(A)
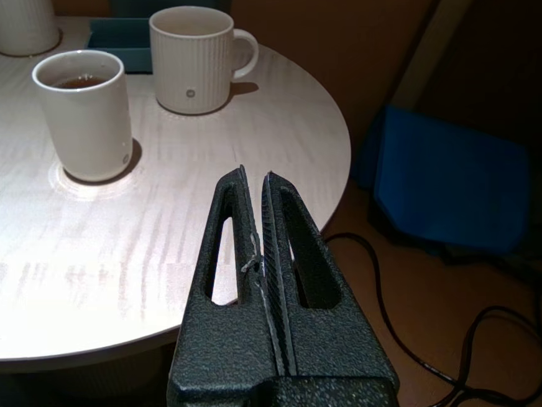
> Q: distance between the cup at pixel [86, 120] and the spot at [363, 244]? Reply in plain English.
They're about 568 millimeters apart.
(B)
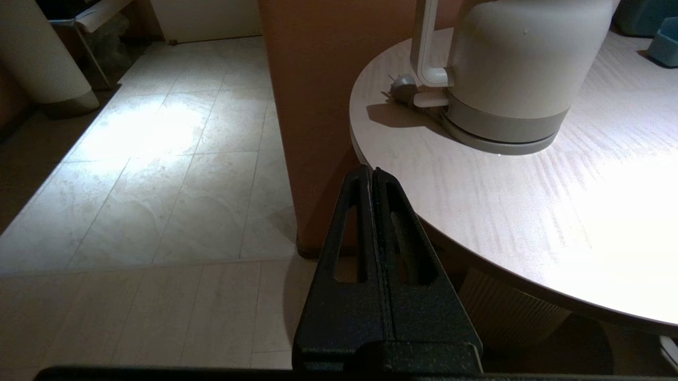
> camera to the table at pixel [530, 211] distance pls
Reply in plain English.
The depth is 339 millimeters.
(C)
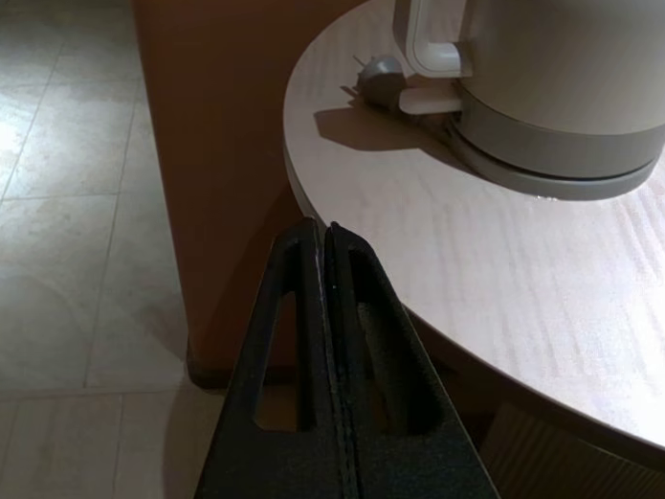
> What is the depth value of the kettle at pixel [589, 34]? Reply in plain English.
It's about 353 millimeters away.
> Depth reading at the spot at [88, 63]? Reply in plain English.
Around 2159 millimeters.
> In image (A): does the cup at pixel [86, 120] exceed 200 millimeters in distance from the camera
Yep.
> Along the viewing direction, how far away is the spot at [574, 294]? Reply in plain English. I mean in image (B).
Estimated at 274 millimeters.
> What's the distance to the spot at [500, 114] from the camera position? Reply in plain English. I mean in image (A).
Maybe 837 millimeters.
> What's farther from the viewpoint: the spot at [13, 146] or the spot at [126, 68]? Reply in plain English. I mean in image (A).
The spot at [126, 68] is more distant.
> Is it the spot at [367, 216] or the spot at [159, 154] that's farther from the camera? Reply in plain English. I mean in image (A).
That would be the spot at [367, 216].
